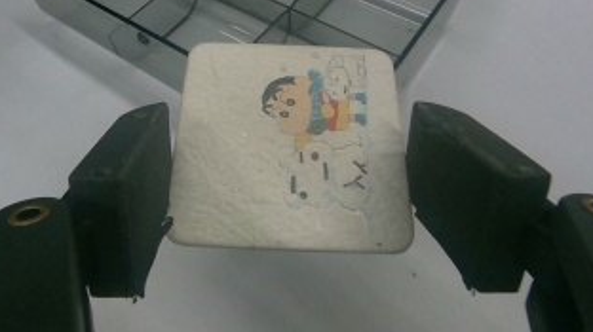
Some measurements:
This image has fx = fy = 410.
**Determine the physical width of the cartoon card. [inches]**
2.0 inches.

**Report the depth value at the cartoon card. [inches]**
3.6 inches.

